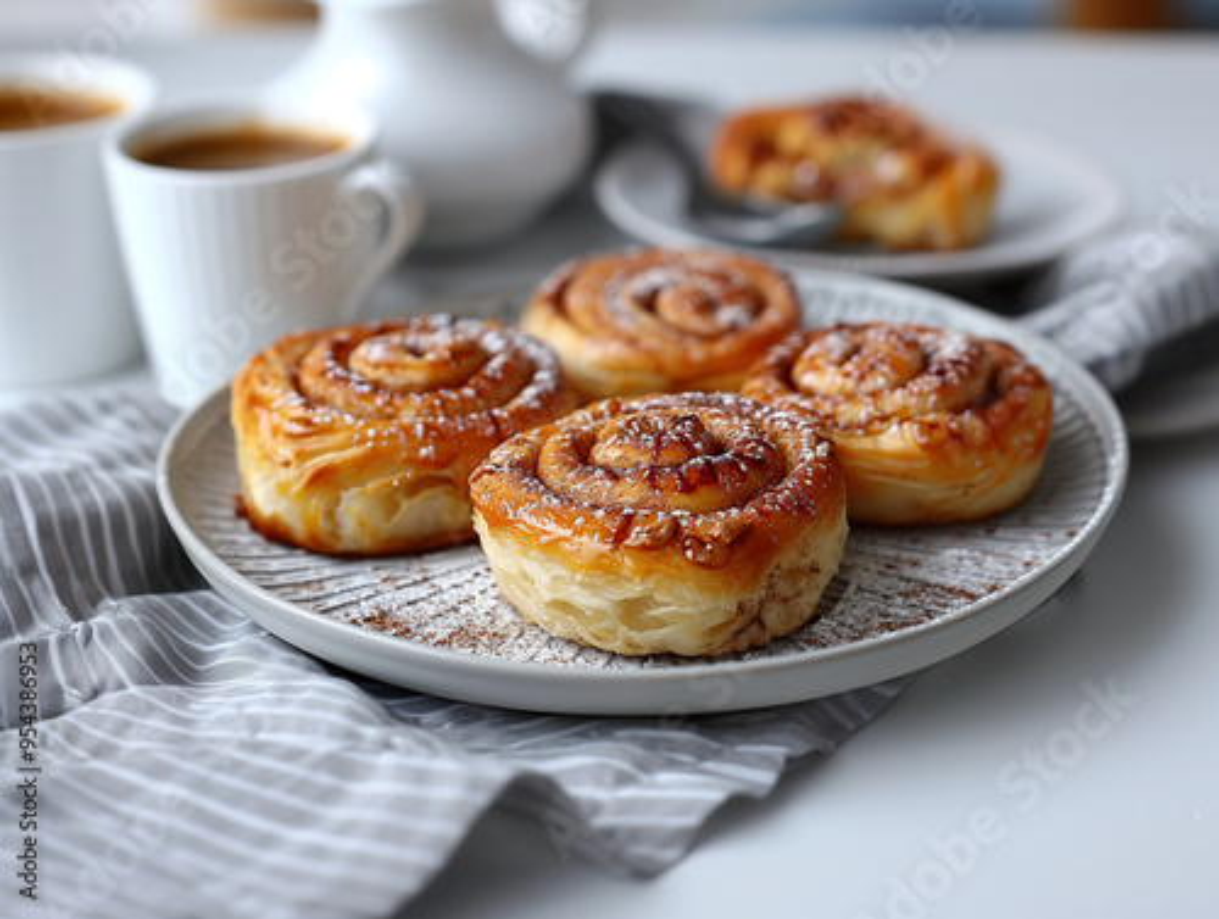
farther from camera (the point at [537, 744] vs the metal spoon @ [700, 191]): the metal spoon @ [700, 191]
camera-nearest of the white coffee cup @ [252, 235] and the glazed cinnamon roll @ [666, 525]: the glazed cinnamon roll
the point at [725, 410] distance from viewpoint: 591 mm
the point at [727, 737] distance from lens: 534 mm
the point at [537, 744] to the metal spoon @ [700, 191] dist: 347 mm
the point at [6, 271] z-depth: 719 mm
est. distance the white coffee cup @ [252, 235] to the glazed cinnamon roll @ [666, 525]: 221 mm
Euclidean distance the point at [727, 737] to the point at [725, 410]: 98 mm
